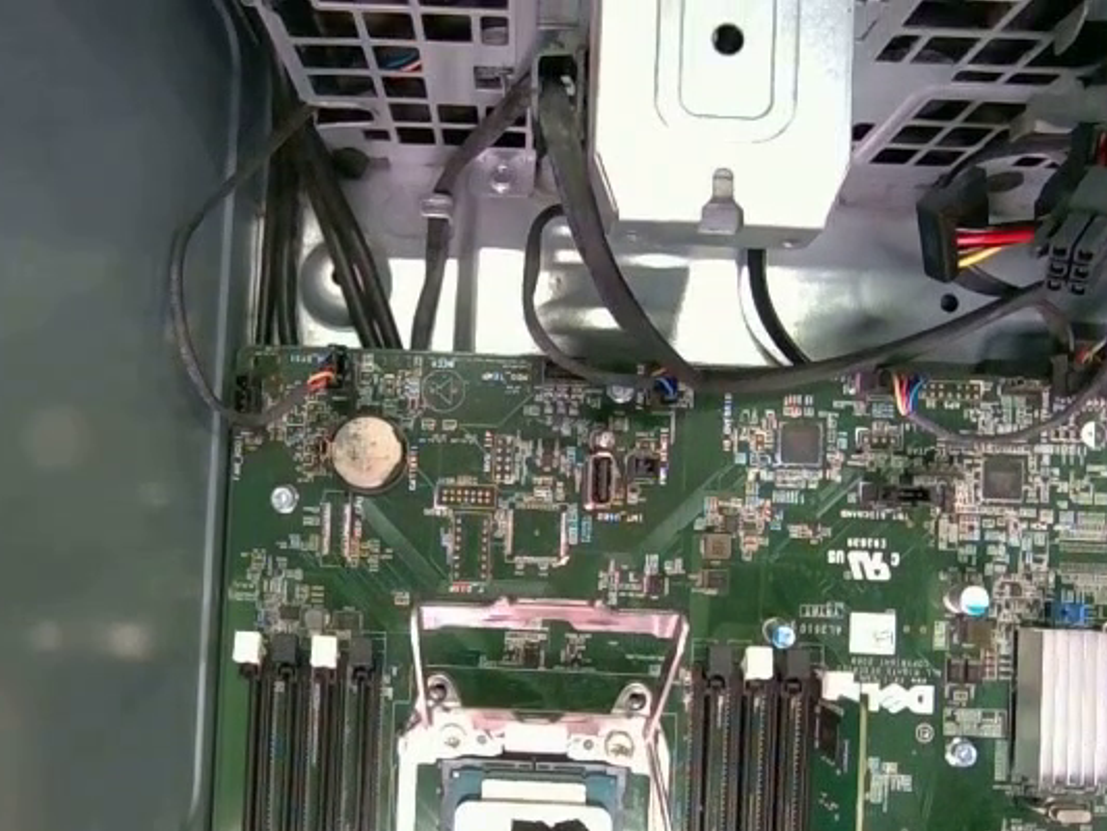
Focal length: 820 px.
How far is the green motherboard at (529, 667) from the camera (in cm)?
23.3
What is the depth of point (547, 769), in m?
0.23
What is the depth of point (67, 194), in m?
0.15
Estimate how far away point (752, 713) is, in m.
0.23
